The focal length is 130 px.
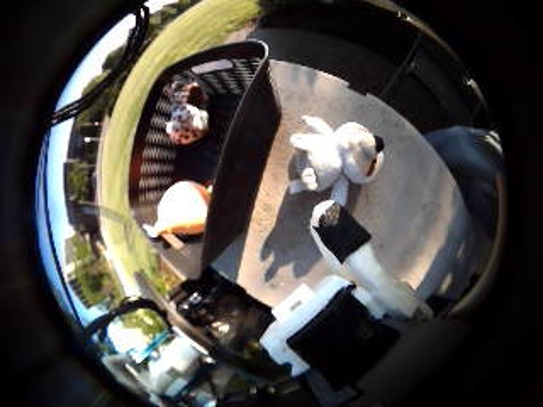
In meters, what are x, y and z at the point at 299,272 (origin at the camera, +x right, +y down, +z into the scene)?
(0.065, 0.163, 0.264)

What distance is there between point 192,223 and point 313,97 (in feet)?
1.102

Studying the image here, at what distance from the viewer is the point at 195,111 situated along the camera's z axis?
0.647 ft

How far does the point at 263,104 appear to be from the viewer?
14.2 centimetres

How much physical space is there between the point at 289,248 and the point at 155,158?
1.307 ft

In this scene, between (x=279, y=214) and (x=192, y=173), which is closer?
(x=279, y=214)

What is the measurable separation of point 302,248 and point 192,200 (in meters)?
0.235

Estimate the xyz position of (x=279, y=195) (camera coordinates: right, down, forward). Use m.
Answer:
(0.017, -0.008, 0.248)

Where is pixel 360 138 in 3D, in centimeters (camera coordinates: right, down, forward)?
(11.1, -7.7, 12.9)

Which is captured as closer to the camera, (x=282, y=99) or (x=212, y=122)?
(x=282, y=99)

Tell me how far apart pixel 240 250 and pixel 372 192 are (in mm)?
316

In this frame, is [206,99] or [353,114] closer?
[353,114]

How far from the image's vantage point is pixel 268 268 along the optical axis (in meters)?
0.289

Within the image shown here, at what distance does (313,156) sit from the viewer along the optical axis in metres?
0.161

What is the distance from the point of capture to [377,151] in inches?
4.81

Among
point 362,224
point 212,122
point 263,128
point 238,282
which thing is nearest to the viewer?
point 263,128

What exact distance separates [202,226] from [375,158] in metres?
0.311

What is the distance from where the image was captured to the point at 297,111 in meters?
0.215

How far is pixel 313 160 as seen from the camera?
16.2 cm

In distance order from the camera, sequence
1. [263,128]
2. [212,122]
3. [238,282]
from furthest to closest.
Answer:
[238,282] → [212,122] → [263,128]

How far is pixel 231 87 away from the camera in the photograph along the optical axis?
0.209 meters

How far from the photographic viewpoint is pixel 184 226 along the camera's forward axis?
0.212 meters

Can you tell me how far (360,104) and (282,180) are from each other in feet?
0.728
